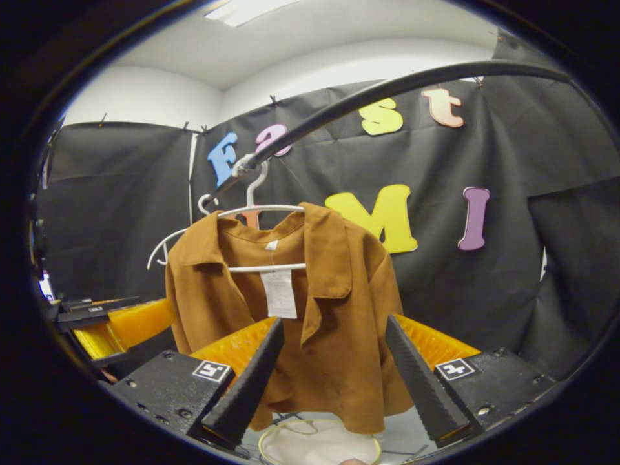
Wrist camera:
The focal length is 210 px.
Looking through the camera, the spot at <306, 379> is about 269 millimeters away.
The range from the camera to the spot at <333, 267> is 248 millimeters.
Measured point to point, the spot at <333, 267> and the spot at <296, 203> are 665 millimeters apart.
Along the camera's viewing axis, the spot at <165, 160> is 882 millimeters out.
